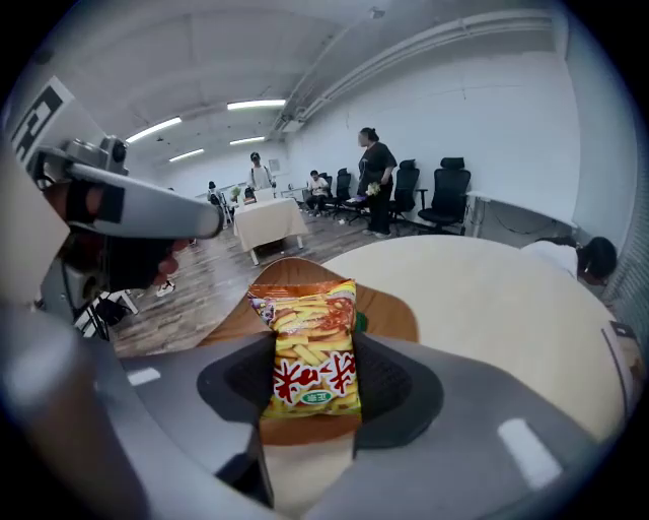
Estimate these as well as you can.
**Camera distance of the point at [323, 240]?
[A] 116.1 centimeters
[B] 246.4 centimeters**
[B] 246.4 centimeters

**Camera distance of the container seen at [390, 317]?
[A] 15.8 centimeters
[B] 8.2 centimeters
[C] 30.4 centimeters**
[A] 15.8 centimeters

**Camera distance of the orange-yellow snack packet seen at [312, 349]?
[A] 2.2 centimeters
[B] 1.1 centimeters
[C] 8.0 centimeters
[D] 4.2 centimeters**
[C] 8.0 centimeters

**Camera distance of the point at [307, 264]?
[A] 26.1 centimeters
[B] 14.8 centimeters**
[A] 26.1 centimeters

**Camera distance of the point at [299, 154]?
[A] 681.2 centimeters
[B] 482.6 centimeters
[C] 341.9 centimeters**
[B] 482.6 centimeters

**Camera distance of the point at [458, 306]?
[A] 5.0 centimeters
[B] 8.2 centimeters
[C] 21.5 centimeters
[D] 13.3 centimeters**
[C] 21.5 centimeters

